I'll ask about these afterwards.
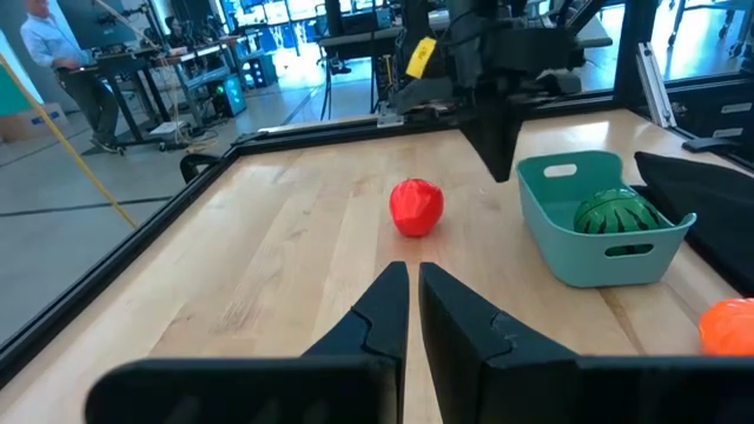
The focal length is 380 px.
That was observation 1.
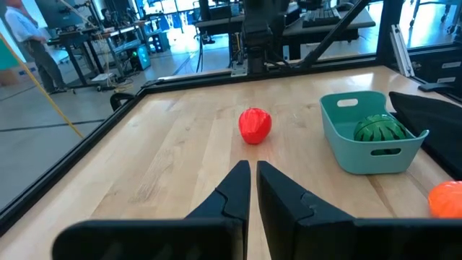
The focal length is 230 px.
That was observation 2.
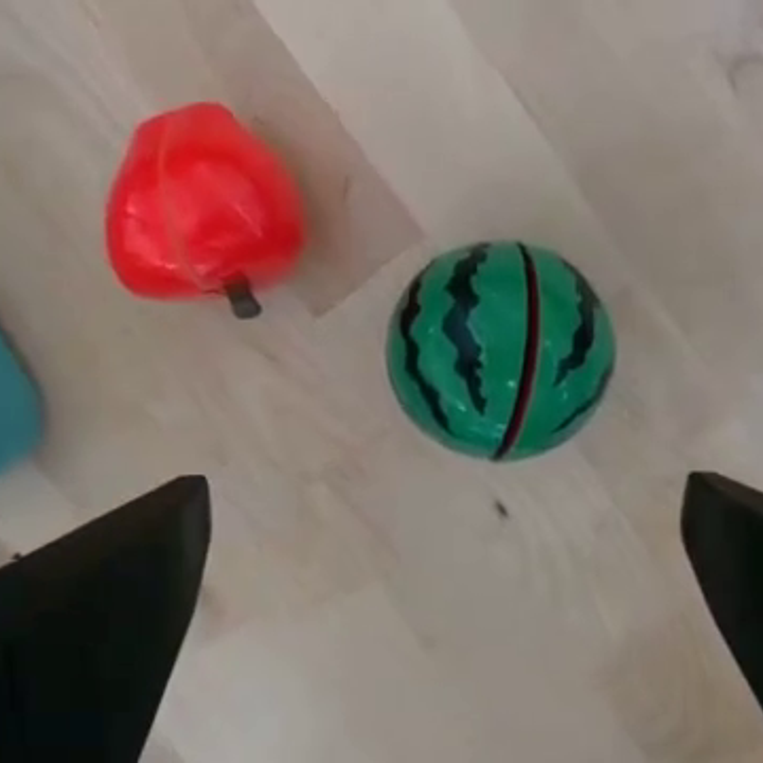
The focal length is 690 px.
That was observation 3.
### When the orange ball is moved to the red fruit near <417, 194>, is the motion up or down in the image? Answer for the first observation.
up

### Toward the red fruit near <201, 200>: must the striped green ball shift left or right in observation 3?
left

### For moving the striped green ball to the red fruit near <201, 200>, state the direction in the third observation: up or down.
up

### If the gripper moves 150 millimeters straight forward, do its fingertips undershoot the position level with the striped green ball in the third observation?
no

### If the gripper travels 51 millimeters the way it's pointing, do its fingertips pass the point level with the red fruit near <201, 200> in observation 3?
no

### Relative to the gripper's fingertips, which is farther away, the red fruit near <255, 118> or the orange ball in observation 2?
the red fruit

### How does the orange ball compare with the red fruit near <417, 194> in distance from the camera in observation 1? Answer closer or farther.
closer

